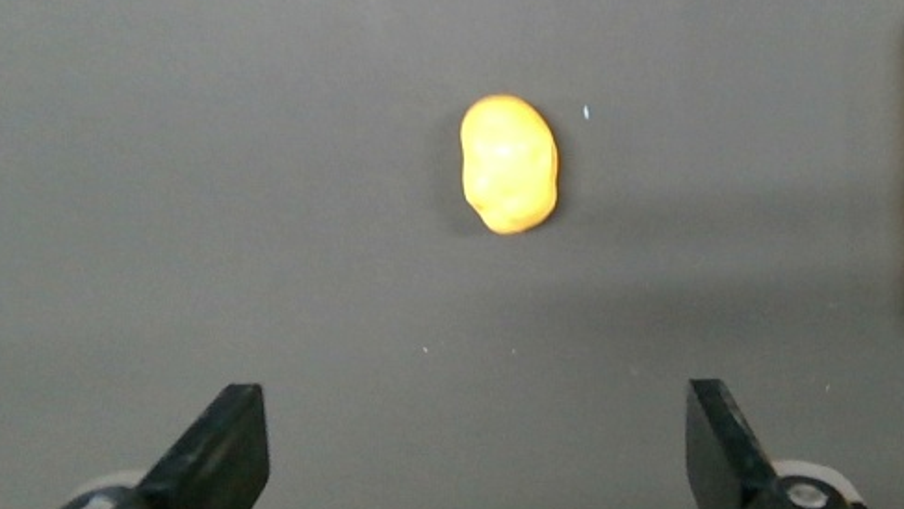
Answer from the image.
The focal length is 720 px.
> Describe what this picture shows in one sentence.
A lumpy, rounded yellow object lies on a plain grey surface, with two black gripper fingers reaching in from the bottom corners.
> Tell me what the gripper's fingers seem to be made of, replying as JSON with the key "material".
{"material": "plastic"}
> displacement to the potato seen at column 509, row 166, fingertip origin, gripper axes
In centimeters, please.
0.0 to the right / 2.8 up / 31.9 forward
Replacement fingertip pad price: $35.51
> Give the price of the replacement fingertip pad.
$35.51
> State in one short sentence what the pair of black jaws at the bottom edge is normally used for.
They are used for grasping and holding objects.
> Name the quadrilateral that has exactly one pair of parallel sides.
A trapezoid (trapezium in British English)
